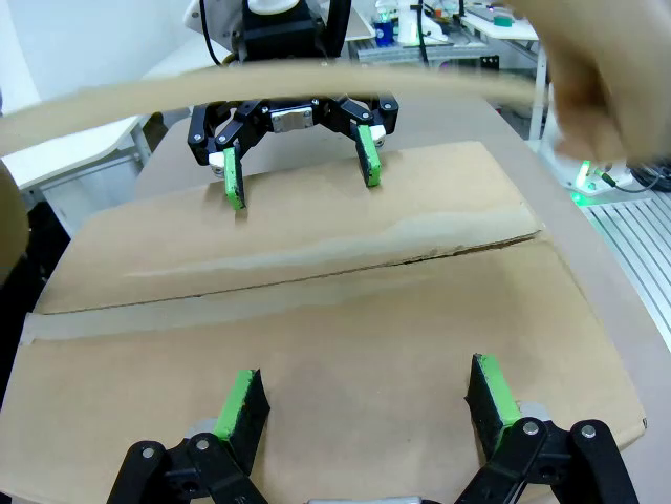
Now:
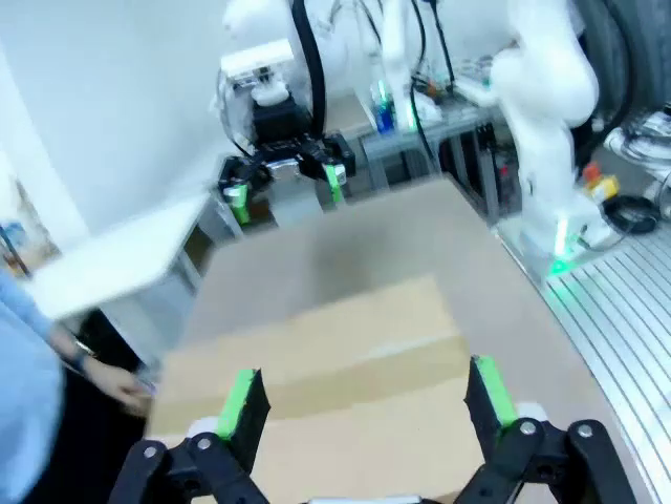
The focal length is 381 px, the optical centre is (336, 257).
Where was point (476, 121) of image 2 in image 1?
[483, 50]
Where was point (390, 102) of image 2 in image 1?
[394, 17]
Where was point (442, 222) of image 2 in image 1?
[460, 116]
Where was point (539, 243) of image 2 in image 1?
[560, 171]
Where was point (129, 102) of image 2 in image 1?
out of view
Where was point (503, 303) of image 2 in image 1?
[542, 212]
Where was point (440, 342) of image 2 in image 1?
[510, 220]
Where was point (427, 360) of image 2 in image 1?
[493, 242]
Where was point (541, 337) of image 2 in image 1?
[591, 259]
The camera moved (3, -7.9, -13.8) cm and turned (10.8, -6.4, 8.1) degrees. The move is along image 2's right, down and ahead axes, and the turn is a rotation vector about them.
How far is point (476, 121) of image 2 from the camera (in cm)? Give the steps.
In image 1: (483, 50)
Lens distortion: too large to triangulate
Estimated depth ~ 157.9 cm
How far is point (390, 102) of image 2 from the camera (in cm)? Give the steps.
In image 1: (394, 17)
Lens distortion: too large to triangulate
Estimated depth ~ 172.3 cm
